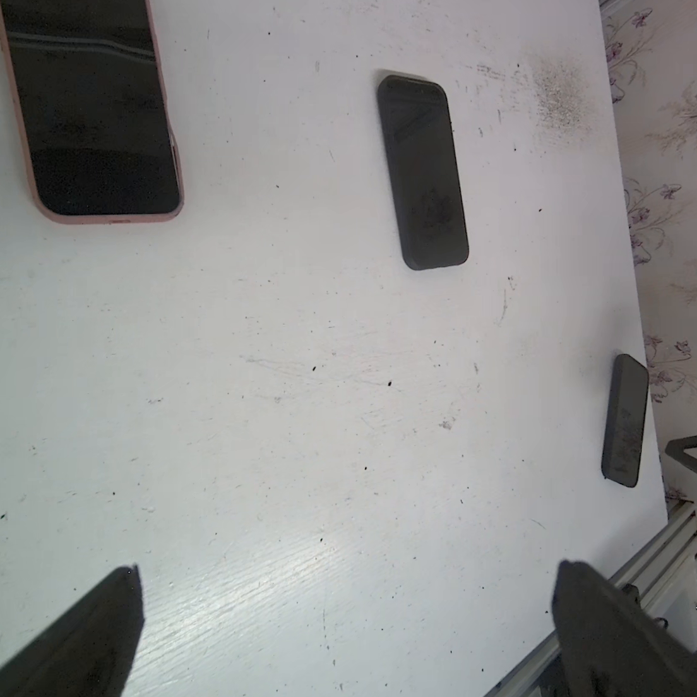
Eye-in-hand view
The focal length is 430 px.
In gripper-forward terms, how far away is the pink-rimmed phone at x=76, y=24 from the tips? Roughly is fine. roughly 22 cm
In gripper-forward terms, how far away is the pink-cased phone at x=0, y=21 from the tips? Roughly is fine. roughly 20 cm
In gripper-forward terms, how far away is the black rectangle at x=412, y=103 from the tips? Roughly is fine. roughly 35 cm
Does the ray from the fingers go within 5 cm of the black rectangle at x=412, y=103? no
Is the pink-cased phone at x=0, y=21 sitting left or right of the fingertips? left
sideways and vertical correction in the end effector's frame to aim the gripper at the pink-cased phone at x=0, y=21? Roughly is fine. left: 17 cm, up: 13 cm
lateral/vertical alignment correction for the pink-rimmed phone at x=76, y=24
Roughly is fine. left: 14 cm, up: 13 cm
